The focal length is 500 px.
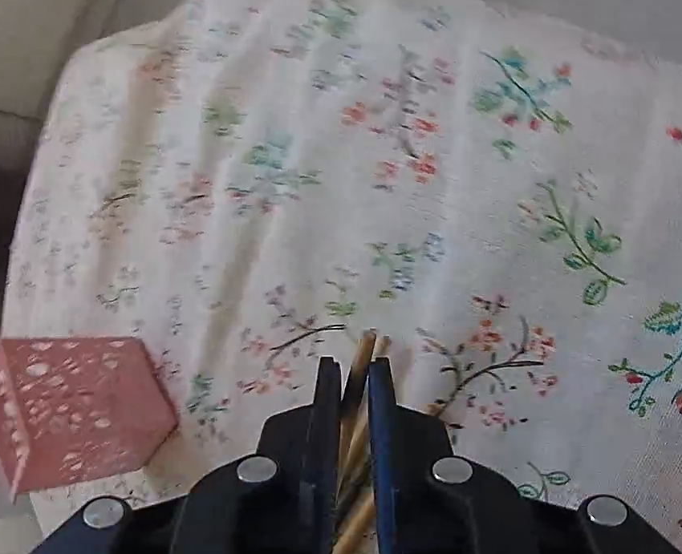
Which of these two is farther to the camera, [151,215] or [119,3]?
[119,3]

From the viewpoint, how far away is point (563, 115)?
0.153m

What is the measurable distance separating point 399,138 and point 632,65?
97 mm

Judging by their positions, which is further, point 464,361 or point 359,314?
point 359,314

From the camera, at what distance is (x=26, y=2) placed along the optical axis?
808 millimetres

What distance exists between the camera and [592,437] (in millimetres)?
144

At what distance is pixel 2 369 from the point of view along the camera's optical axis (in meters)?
0.208

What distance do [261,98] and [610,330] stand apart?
7.79 inches

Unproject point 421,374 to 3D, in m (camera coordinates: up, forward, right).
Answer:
(-0.037, 0.183, 0.030)

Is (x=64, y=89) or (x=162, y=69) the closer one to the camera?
(x=162, y=69)

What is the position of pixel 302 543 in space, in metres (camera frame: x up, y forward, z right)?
(-0.041, 0.068, -0.006)

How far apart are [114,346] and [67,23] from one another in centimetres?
102.8

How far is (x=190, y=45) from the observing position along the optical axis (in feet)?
0.966

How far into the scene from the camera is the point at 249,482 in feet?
0.248

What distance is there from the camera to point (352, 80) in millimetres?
209

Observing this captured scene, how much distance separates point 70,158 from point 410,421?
1.300 feet

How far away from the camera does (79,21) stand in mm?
936

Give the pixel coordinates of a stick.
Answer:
(356, 390)
